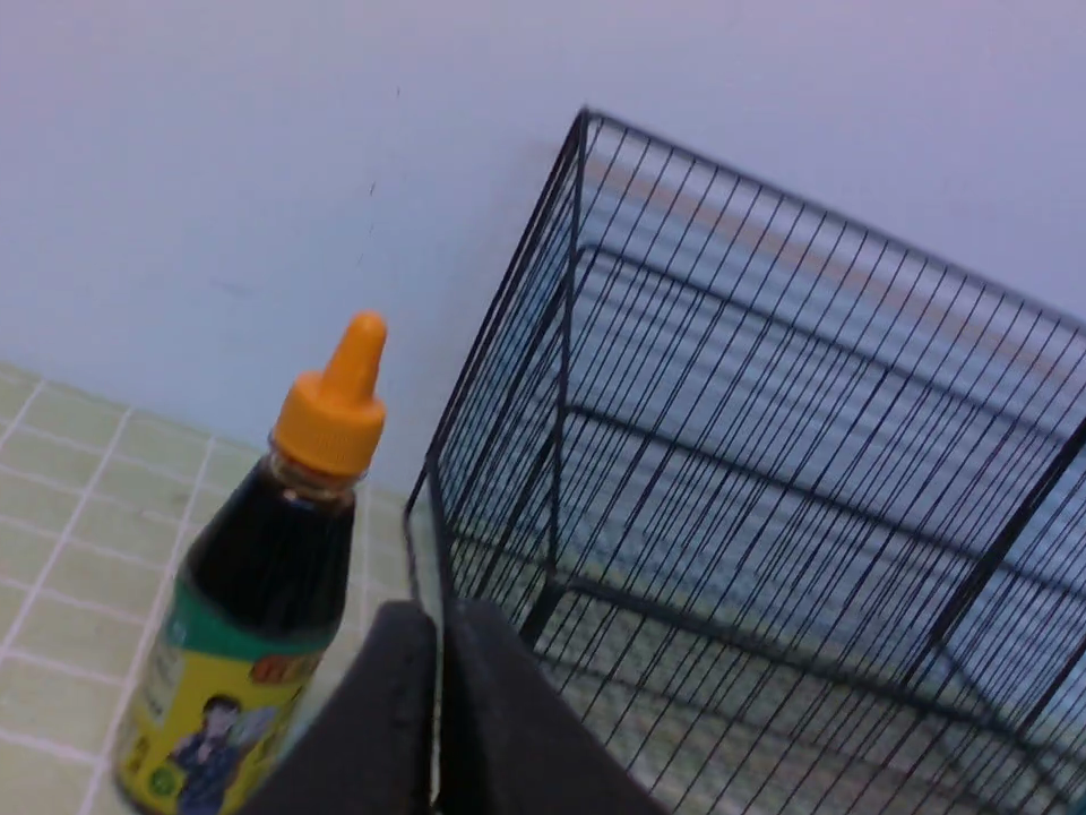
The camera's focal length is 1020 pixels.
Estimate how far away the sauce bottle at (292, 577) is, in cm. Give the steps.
Actual size: about 5.0 cm
Endpoints: (194, 540), (345, 597)
Size in pixels = sqrt((345 - 194)^2 + (597 - 540)^2) = 161 px
Distance = focal length * actual size / size in pixels = 1020 * 5.0 / 161 = 31.7 cm
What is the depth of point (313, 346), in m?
0.570
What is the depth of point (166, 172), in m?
0.521
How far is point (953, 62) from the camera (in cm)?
51.9
